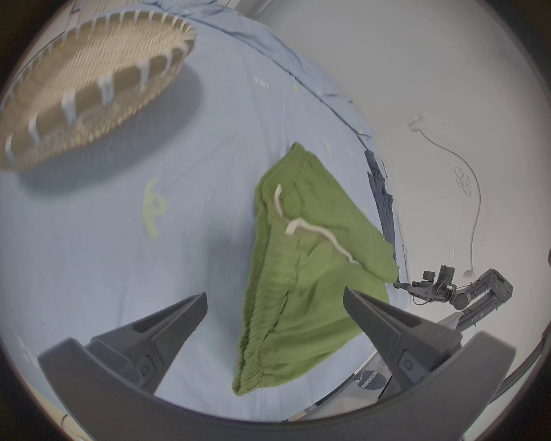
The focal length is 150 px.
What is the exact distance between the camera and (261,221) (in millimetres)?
132

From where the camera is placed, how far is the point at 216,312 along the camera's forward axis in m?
0.12

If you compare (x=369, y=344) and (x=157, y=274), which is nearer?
(x=157, y=274)

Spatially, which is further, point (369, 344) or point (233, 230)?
point (369, 344)

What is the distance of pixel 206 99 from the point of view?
165 millimetres

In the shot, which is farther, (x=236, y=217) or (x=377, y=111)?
(x=377, y=111)

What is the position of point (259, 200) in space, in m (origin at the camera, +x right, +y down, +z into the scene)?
(-0.015, -0.020, 0.146)

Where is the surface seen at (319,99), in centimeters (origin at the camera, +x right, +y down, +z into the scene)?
(18.4, -50.2, 49.7)

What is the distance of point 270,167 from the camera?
20.7 centimetres

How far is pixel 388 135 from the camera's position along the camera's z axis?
3.445 feet

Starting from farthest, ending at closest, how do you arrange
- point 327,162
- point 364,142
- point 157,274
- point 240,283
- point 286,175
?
point 364,142, point 327,162, point 286,175, point 240,283, point 157,274

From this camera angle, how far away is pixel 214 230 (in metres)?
0.14

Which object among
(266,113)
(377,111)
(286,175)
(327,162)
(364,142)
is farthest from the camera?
(377,111)

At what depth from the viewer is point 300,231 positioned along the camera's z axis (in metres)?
0.14

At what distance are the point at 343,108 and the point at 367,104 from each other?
1.33 meters

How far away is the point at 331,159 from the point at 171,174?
35.8 centimetres

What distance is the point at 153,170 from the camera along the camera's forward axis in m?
0.11

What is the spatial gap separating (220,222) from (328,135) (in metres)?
0.42

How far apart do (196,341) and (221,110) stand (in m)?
0.28

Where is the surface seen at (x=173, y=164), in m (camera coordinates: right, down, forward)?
(-0.101, -0.056, 0.125)

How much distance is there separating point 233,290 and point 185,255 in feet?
0.18

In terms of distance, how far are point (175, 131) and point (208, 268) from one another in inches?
5.97

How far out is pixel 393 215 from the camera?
2.626 feet
